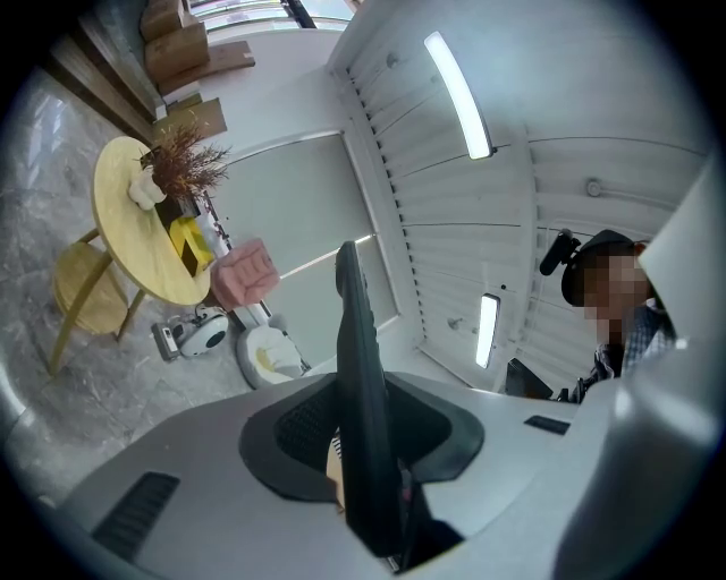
Looking through the camera, pixel (245, 178) is about 5.6 feet away.
In this image, the depth of pixel (492, 250) is roughly 4.8 feet.
Pixel (330, 176) and pixel (245, 178) are 3.8 feet apart.
Of pixel (389, 272) and pixel (330, 176), nearest the camera position is pixel (330, 176).
The z-distance from the camera to pixel (315, 246) is 7.7 feet.
